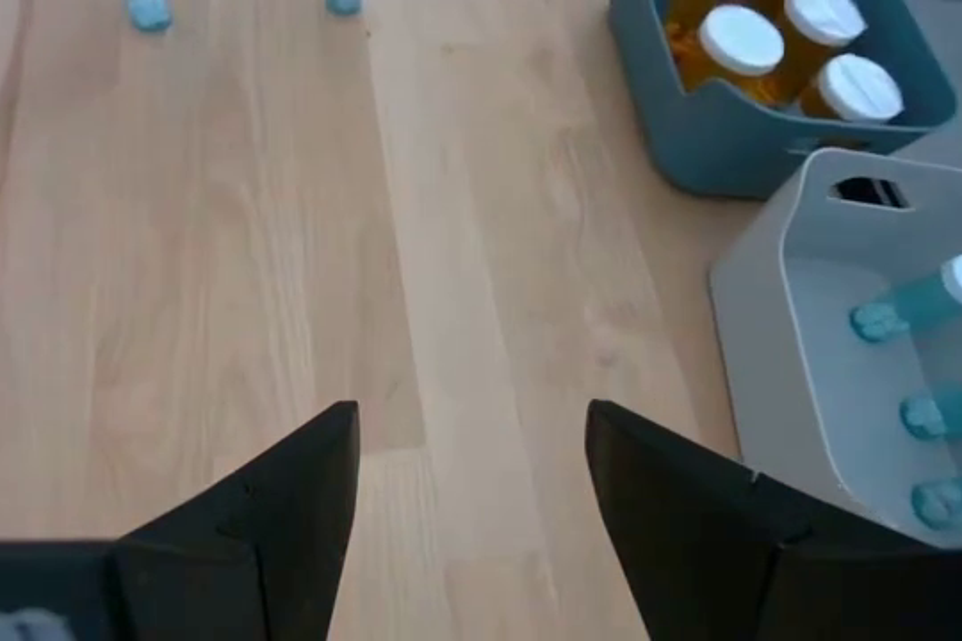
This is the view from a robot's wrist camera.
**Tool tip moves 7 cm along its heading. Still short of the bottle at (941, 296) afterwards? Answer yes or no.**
Yes

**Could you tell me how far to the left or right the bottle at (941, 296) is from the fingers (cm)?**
Compared with the fingertips, the bottle at (941, 296) sits off to the side by 24.6 cm to the right.

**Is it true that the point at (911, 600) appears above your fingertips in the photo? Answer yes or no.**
No.

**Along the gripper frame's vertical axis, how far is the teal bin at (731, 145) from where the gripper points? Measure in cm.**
For the arm to point straight at the teal bin at (731, 145), its up/down shift in gripper coordinates is 3.8 cm up.

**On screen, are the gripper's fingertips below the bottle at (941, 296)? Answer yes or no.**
Yes.

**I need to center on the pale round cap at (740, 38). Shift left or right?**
Aligning the TCP with the pale round cap at (740, 38) requires a shift to the right.

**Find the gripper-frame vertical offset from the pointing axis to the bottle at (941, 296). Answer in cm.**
The TCP, moving up or down in the gripper's frame to center on the bottle at (941, 296), needs to go 3.0 cm down.

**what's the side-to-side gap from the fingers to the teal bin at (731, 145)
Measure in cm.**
Measured left/right from the fingertips, the teal bin at (731, 145) sits 15.4 cm to the right.

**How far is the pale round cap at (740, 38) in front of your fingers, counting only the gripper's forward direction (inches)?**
Counting only the direction the gripper points, the pale round cap at (740, 38) is ahead of the jaw tips by 9.7 in.

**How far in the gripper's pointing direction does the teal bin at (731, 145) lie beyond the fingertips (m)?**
The approach-axis offset between the TCP and the teal bin at (731, 145) is 0.218 m.

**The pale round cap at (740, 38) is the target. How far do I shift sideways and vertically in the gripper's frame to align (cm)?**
Aligning the claw with the pale round cap at (740, 38) in the gripper frame takes 16.3 cm to the right and 9.1 cm up.

